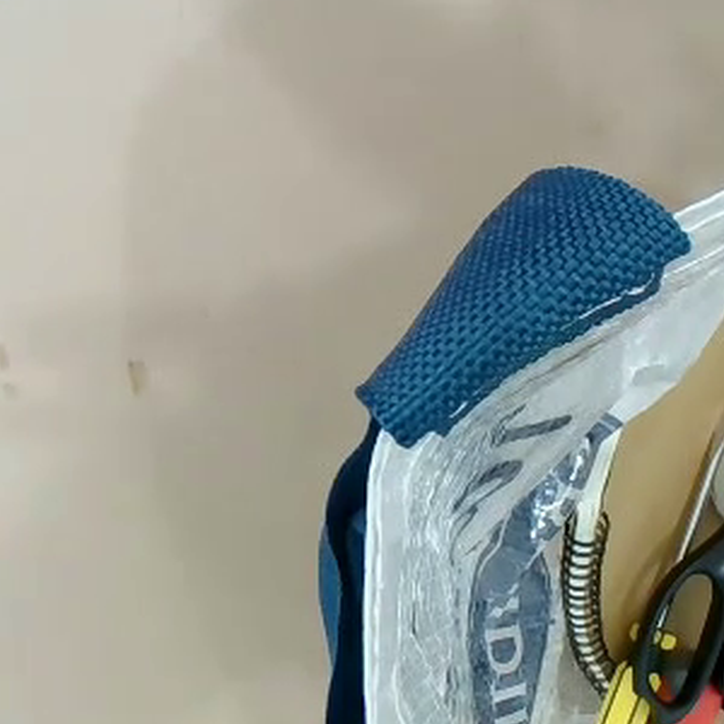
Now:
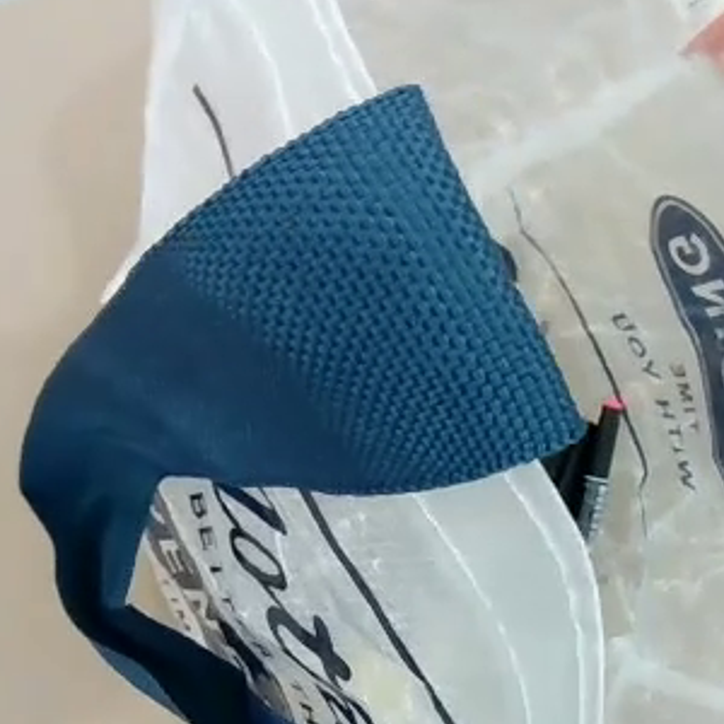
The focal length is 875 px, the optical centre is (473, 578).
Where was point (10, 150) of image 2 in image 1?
[344, 79]
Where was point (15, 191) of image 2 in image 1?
[348, 121]
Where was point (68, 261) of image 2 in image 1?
[401, 199]
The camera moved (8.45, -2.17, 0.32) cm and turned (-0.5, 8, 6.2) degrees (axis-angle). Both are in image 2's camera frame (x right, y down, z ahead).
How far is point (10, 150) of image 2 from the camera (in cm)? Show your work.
Match in image 1: (344, 79)
Lens distortion: too large to triangulate
Depth ≈ 34.0 cm
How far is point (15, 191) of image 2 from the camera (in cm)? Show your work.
Match in image 1: (348, 121)
Lens distortion: too large to triangulate
Depth ≈ 34.4 cm
